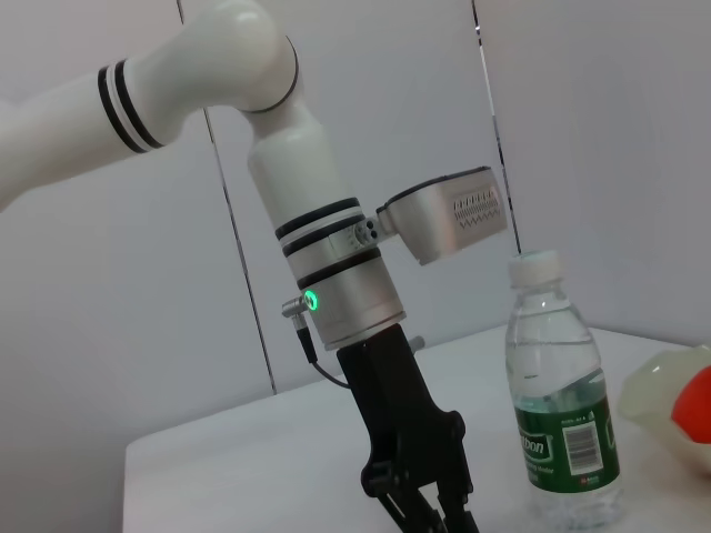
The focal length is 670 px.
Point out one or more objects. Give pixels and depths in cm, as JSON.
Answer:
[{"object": "standing bottle", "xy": [556, 389], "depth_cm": 41.9}]

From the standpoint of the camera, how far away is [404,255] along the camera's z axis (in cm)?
94.9

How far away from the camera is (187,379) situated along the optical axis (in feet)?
2.878

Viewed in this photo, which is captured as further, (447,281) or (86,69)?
(447,281)

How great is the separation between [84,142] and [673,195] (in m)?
0.579

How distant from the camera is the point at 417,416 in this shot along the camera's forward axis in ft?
1.268

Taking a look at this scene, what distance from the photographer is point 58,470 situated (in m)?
0.832

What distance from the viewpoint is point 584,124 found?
815 mm

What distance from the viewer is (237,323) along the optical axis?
35.20 inches

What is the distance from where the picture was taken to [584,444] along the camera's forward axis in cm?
41.8

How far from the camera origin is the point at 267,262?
894 mm

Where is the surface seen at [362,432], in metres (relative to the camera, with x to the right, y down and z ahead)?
(0.000, 0.169, 0.691)

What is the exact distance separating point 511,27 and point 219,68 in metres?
0.618

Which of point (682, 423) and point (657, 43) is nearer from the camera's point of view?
point (682, 423)

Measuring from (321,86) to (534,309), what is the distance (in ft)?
1.822

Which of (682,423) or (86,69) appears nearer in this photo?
(682,423)

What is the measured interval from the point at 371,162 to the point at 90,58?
1.206 ft

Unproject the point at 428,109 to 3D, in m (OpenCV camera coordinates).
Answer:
(0.091, -0.221, 0.937)
